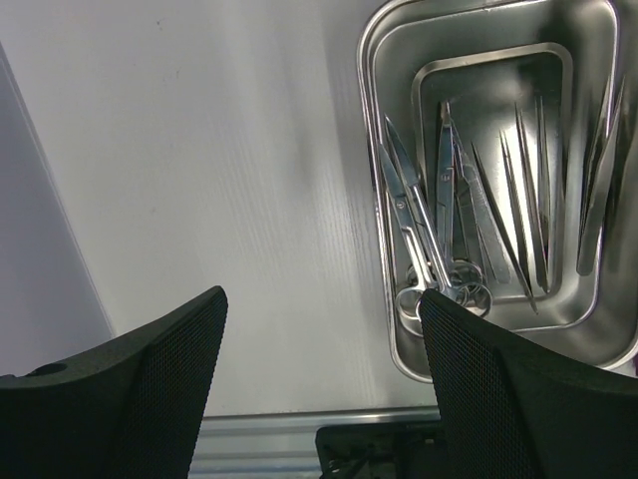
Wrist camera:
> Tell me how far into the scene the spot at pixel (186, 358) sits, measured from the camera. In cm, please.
10.7
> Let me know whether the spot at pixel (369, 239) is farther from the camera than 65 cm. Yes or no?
No
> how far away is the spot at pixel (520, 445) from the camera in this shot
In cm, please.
7.3
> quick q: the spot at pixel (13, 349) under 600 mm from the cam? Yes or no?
Yes
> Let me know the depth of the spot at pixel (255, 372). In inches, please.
13.4
